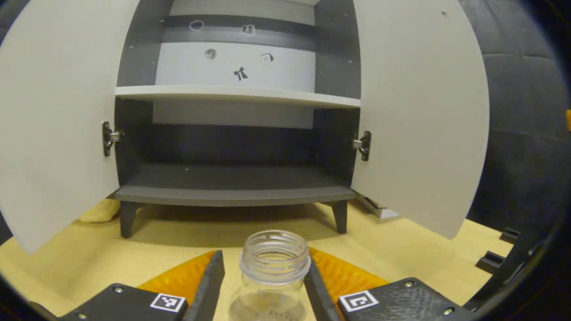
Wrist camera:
Tell me how far into the scene point 309,179 sits, measured from the camera. A rough figure will do.
approx. 50 centimeters
Find the real distance, not the image one, between point 427,144 and point 295,181. A rough figure will do.
approx. 30 centimeters
Tell me the distance from the viewpoint to point 427,144. A rough figure will do.
approx. 25 centimeters
Depth-wise, point 170,37 or point 426,211: which comes first?
point 426,211
How far does point 295,181 lie from the point of view of this shot? A rough figure will do.
approx. 48 centimeters
What depth does the camera see point 245,33 at? A rough figure will do.
approx. 54 centimeters
Please report the distance between the lens and point 315,187. A rough figure will do.
approx. 45 centimeters
